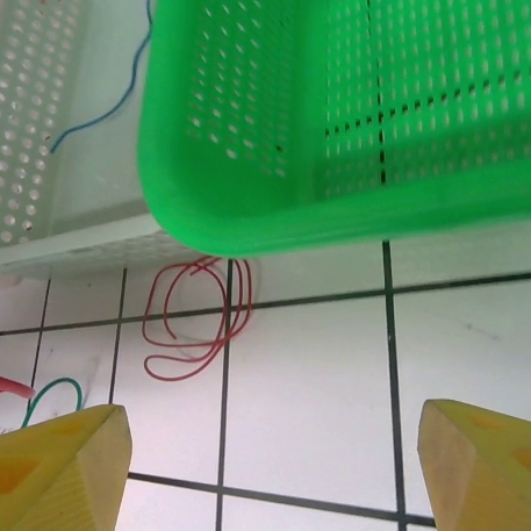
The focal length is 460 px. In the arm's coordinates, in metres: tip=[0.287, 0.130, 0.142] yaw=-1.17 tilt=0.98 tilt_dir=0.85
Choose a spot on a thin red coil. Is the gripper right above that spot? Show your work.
Thin red coil: at (195, 322)
Spot straight below the gripper: (445, 429)
Offset right in the picture: about -0.142 m
Offset up in the picture: about 0.068 m
Picture right, in the arm's axes = (cos(yaw), sin(yaw)) = (cos(-1.17), sin(-1.17)) = (0.390, -0.921)
Picture up, in the arm's axes = (-sin(yaw), cos(yaw)) = (0.921, 0.390)
Move = offset right * picture right + offset up * picture up = -0.142 * (0.390, -0.921) + 0.068 * (0.921, 0.390) = (0.007, 0.157) m
Goal = tip + move = (0.287, 0.130) + (0.007, 0.157) = (0.294, 0.287) m
Distance to move = sqrt(0.007^2 + 0.157^2) = 0.157 m
Lined up (within 0.02 m)? 0.157 >= 0.02, so no
